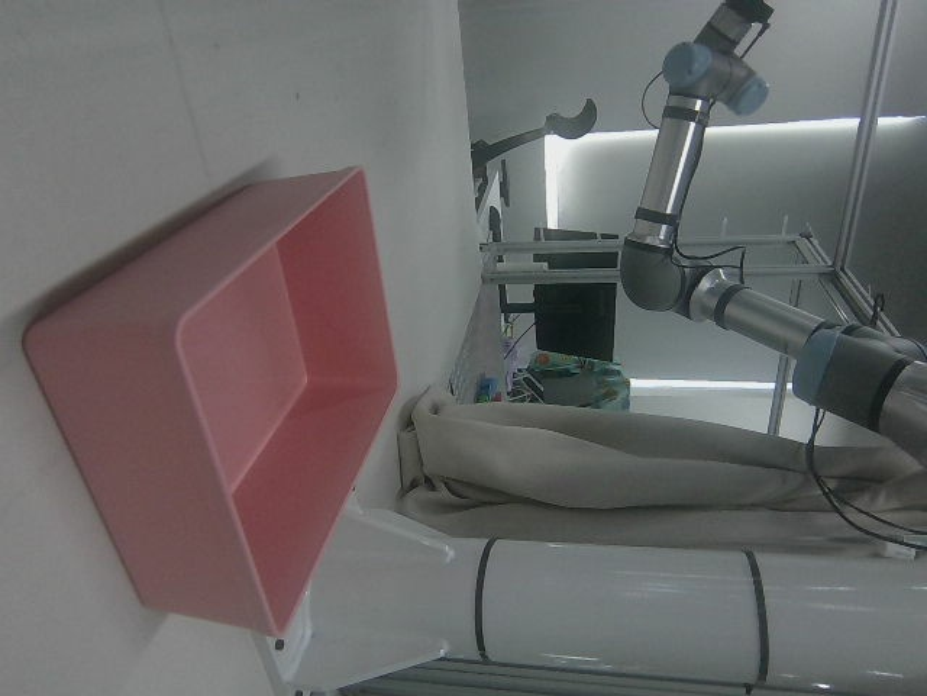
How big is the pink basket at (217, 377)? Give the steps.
True size: about 25.5 cm
Edge pixels: (179, 232), (324, 542)
Apparent size = sqrt((324 - 179)^2 + (542 - 232)^2) = 342 px
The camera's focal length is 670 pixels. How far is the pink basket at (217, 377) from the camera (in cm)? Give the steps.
Depth = focal length * true size / apparent size = 670 * 25.5 / 342 = 50.0 cm
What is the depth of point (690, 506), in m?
1.052
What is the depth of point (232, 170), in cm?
57.9
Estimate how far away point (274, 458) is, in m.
0.615
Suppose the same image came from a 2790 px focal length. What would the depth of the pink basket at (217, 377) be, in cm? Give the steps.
Depth = focal length * true size / apparent size = 2790 * 25.5 / 342 = 208.0 cm
